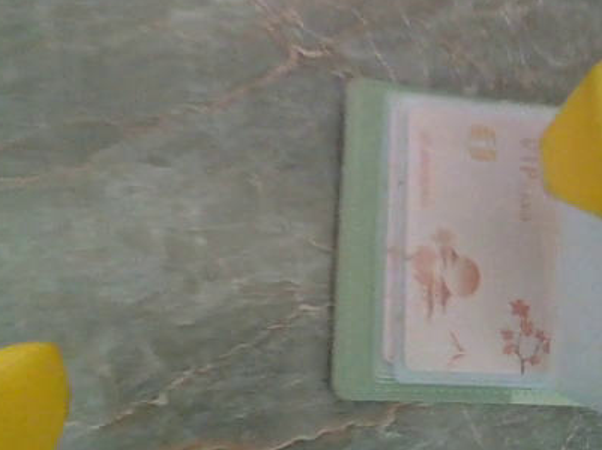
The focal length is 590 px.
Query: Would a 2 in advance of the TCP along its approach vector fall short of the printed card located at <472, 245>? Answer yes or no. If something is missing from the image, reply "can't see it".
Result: yes
